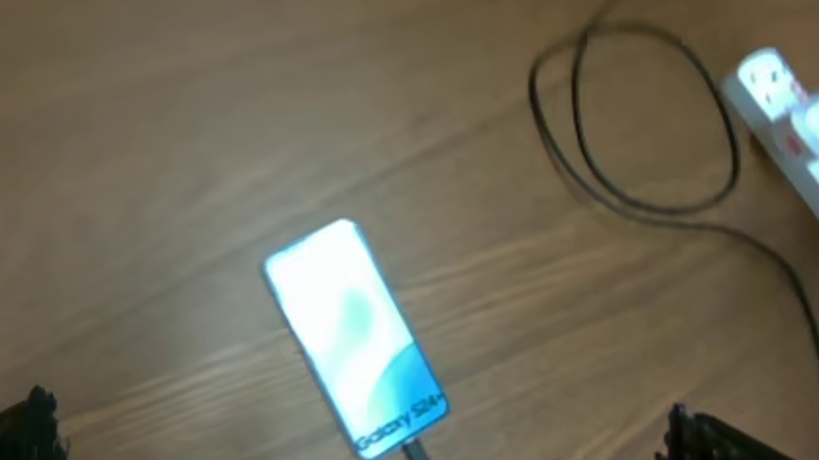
If someone looked at this image through the back of the sheet, on which side of the phone would they see the white adapter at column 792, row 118, left or right? Answer: Left
To keep a tool well away from the phone, on which side of the white adapter should it wait, left or right in the image? Answer: Right
